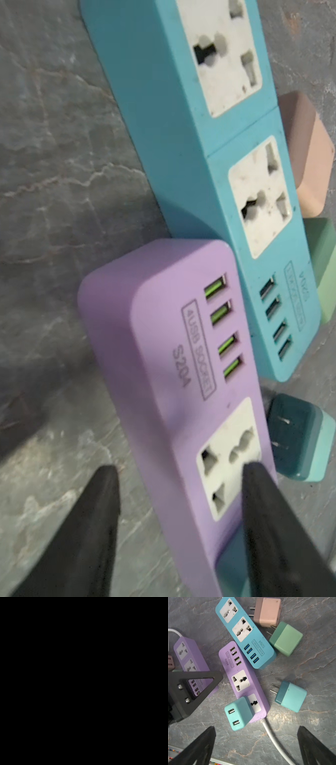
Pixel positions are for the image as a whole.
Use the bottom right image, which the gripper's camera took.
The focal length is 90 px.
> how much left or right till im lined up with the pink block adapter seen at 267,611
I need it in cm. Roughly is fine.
right by 2 cm
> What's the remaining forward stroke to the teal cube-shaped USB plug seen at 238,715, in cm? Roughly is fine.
4 cm
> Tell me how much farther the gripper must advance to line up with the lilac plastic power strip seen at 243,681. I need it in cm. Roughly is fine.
11 cm
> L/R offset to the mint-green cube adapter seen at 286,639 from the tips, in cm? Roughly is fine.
right by 5 cm
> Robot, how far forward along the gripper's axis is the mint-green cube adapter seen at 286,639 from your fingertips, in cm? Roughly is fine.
11 cm
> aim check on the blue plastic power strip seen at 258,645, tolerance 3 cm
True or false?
false
